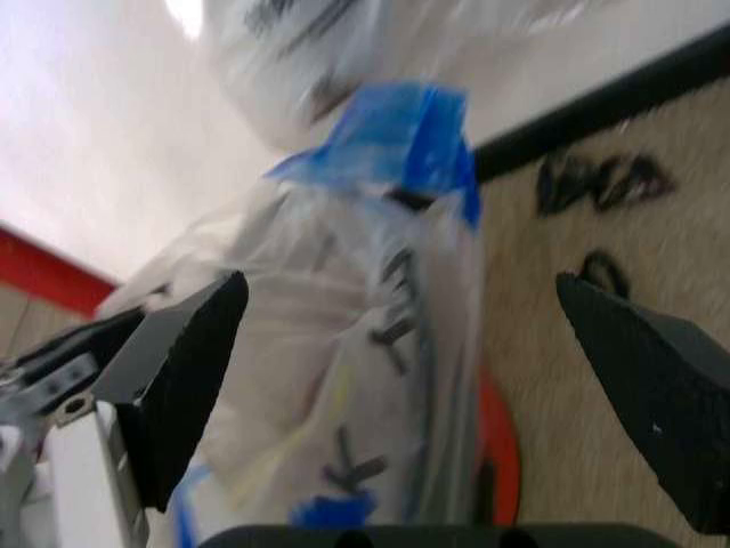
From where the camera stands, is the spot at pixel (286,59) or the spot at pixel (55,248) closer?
the spot at pixel (286,59)

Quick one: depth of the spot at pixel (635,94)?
0.387 meters

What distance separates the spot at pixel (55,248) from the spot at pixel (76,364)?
0.664 meters

